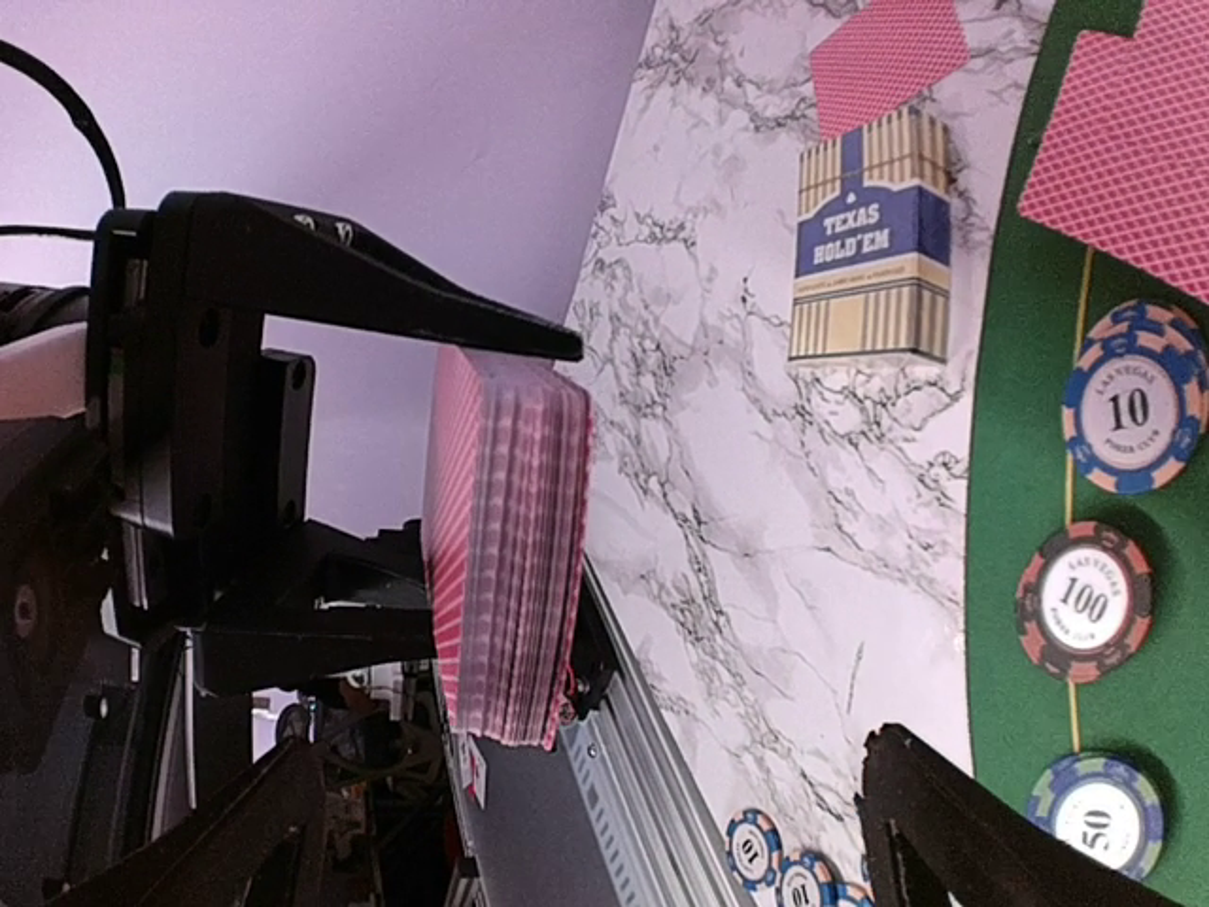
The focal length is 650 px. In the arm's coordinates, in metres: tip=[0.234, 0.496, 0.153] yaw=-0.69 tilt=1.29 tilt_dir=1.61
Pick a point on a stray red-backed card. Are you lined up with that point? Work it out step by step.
Stray red-backed card: at (896, 48)
Going straight down, the gripper lands at: (1040, 692)
Error right in the picture ≈ 0.014 m (as if seen from straight overhead; perspective puts the point's pixel left of the landing spot)
Error up in the picture ≈ 0.242 m
Picture right, in the arm's axes = (cos(yaw), sin(yaw)) = (cos(-0.69), sin(-0.69)) = (0.771, -0.637)
Picture up, in the arm's axes = (-sin(yaw), cos(yaw)) = (0.637, 0.771)
Move = error right × picture right + error up × picture up = 0.014 × (0.771, -0.637) + 0.242 × (0.637, 0.771) = (0.165, 0.178) m
Target = tip + move = (0.234, 0.496) + (0.165, 0.178) = (0.399, 0.674) m
Length of the move = √(0.165² + 0.178²) = 0.243 m
Lined up (within 0.02 m)? 0.243 ≥ 0.02, so no
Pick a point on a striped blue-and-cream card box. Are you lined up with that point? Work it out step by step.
Striped blue-and-cream card box: at (875, 231)
Going straight down, the gripper lands at: (1040, 692)
Error right in the picture ≈ -0.016 m
Error up in the picture ≈ 0.155 m
Picture right, in the arm's axes = (cos(yaw), sin(yaw)) = (cos(-0.69), sin(-0.69)) = (0.771, -0.637)
Picture up, in the arm's axes = (-sin(yaw), cos(yaw)) = (0.637, 0.771)
Move = error right × picture right + error up × picture up = -0.016 × (0.771, -0.637) + 0.155 × (0.637, 0.771) = (0.086, 0.130) m
Target = tip + move = (0.234, 0.496) + (0.086, 0.130) = (0.320, 0.626) m
Length of the move = √(0.086² + 0.130²) = 0.156 m
Lined up (within 0.02 m)? 0.156 ≥ 0.02, so no
